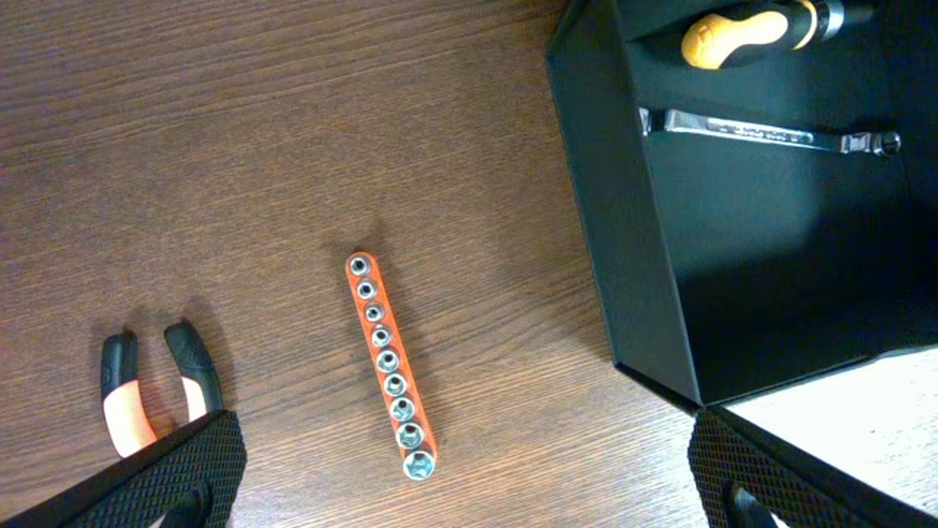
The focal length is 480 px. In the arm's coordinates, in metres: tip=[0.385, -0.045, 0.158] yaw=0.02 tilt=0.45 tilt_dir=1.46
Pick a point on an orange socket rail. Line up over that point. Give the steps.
Orange socket rail: pixel (390, 365)
Going straight down, the gripper lands at: (450, 324)
Error right in the image: about -0.030 m
Error up in the image: about -0.018 m
Image right, in the arm's axes = (cos(yaw), sin(yaw)) = (cos(0.02), sin(0.02)) = (1.000, 0.020)
Image up, in the arm's axes = (-sin(yaw), cos(yaw)) = (-0.020, 1.000)
Move = error right * image right + error up * image up = -0.030 * (1.000, 0.020) + (-0.018) * (-0.020, 1.000) = (-0.030, -0.019) m
Target = tip + move = (0.385, -0.045) + (-0.030, -0.019) = (0.355, -0.064) m
Distance to move = sqrt((-0.030)^2 + (-0.019)^2) = 0.036 m
Lined up before the move (within 0.02 m)? 0.036 >= 0.02, so no
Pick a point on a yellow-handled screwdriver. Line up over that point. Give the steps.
Yellow-handled screwdriver: pixel (748, 34)
Going straight down, the gripper lands at: (450, 324)
Error right in the image: about 0.150 m
Error up in the image: about 0.151 m
Image right, in the arm's axes = (cos(yaw), sin(yaw)) = (cos(0.02), sin(0.02)) = (1.000, 0.020)
Image up, in the arm's axes = (-sin(yaw), cos(yaw)) = (-0.020, 1.000)
Move = error right * image right + error up * image up = 0.150 * (1.000, 0.020) + 0.151 * (-0.020, 1.000) = (0.147, 0.154) m
Target = tip + move = (0.385, -0.045) + (0.147, 0.154) = (0.532, 0.109) m
Distance to move = sqrt(0.147^2 + 0.154^2) = 0.213 m
Lined up before the move (within 0.02 m)? 0.213 >= 0.02, so no
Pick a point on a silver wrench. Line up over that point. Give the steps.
Silver wrench: pixel (762, 135)
Going straight down, the gripper lands at: (450, 324)
Error right in the image: about 0.176 m
Error up in the image: about 0.106 m
Image right, in the arm's axes = (cos(yaw), sin(yaw)) = (cos(0.02), sin(0.02)) = (1.000, 0.020)
Image up, in the arm's axes = (-sin(yaw), cos(yaw)) = (-0.020, 1.000)
Move = error right * image right + error up * image up = 0.176 * (1.000, 0.020) + 0.106 * (-0.020, 1.000) = (0.174, 0.110) m
Target = tip + move = (0.385, -0.045) + (0.174, 0.110) = (0.559, 0.065) m
Distance to move = sqrt(0.174^2 + 0.110^2) = 0.206 m
Lined up before the move (within 0.02 m)? 0.206 >= 0.02, so no
